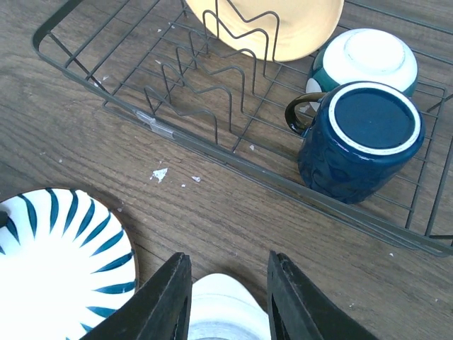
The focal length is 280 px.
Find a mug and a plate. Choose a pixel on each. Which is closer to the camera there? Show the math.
Mug: pixel (365, 131), depth: about 21.2 cm
Plate: pixel (68, 267), depth: about 27.9 cm
Depths: 21.2 < 27.9
Closer: mug
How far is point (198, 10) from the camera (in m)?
0.345
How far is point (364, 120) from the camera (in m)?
0.216
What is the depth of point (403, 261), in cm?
27.6
